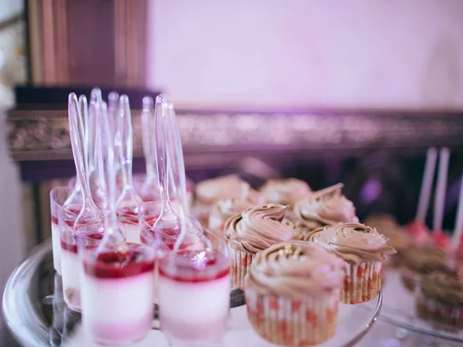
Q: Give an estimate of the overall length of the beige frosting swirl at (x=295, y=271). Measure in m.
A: ~0.058 m
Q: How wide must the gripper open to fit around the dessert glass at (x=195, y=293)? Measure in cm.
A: ~4.3 cm
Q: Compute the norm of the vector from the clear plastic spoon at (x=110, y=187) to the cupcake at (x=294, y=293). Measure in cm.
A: ~12.9 cm
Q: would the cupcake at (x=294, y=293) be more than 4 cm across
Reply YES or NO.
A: YES
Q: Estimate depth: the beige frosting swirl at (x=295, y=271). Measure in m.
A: ~0.333 m
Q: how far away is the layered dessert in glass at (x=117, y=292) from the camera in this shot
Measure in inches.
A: ~12.8 in
